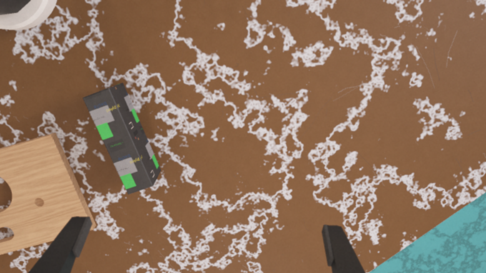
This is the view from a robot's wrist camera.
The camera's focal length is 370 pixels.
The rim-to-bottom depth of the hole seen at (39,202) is 4 millimetres.
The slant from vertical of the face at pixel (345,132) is 90 deg.
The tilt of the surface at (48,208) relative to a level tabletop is 0 deg.
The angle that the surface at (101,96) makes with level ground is 0 deg.
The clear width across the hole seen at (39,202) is 10 millimetres.
